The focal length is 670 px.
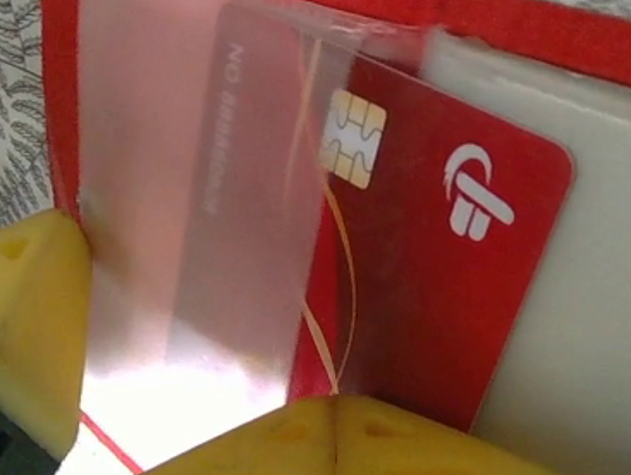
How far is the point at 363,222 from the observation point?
0.298 ft

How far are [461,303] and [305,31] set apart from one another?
0.134ft

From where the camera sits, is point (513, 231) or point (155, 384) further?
point (155, 384)

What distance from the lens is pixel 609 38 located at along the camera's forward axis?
0.07 meters

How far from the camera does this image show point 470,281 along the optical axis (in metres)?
0.08

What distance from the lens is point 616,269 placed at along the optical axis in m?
0.07

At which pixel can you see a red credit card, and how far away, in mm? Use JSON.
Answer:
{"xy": [459, 243], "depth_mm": 83}

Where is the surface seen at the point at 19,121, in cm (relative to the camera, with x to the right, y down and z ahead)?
(-6.3, -2.5, 14.3)

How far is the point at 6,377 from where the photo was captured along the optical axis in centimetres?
10.1

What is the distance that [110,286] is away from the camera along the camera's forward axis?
132mm

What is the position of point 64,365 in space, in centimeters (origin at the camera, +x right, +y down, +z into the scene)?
(-4.3, 2.2, 11.8)

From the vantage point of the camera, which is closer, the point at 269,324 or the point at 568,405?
the point at 568,405

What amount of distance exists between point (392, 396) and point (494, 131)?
4.1 centimetres

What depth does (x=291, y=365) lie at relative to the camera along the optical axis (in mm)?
107

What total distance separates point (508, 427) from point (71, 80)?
9.4cm

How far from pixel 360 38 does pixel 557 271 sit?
3.7 centimetres

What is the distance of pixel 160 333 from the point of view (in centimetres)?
12.6

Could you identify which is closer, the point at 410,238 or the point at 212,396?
the point at 410,238
